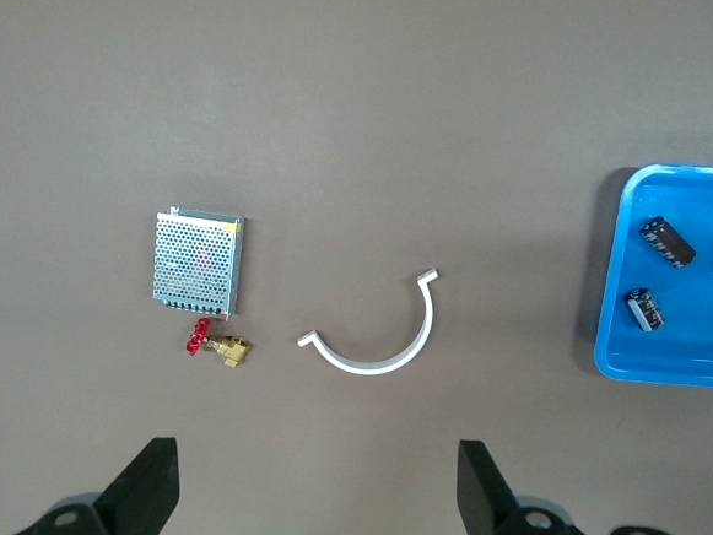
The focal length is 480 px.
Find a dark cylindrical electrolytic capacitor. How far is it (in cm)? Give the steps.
Location: (658, 232)
Edge pixels: (648, 222), (688, 263)
Apparent size = √((688 - 648)² + (263 - 222)²) = 57 px
Actual size ≈ 6.8 cm
Distance from the camera = focal length × actual size / apparent size = 480 × 6.8 / 57 = 57.3 cm
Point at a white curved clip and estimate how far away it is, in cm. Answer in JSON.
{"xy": [377, 367], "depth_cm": 62.2}
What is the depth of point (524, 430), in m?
0.64
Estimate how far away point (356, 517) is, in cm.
68.7
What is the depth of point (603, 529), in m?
0.67
